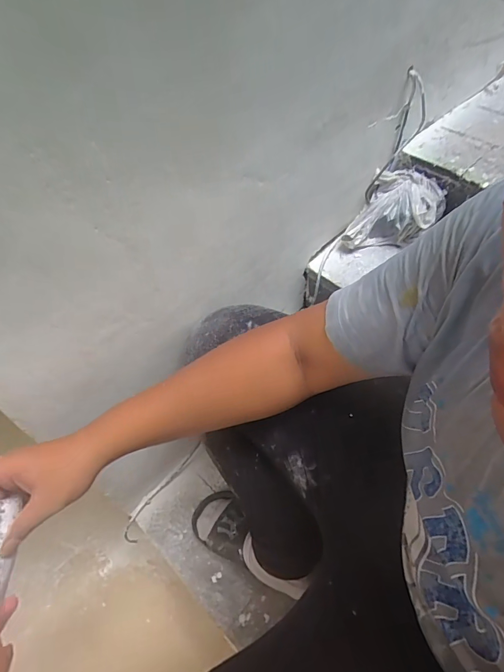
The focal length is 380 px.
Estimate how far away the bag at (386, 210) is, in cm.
78.0
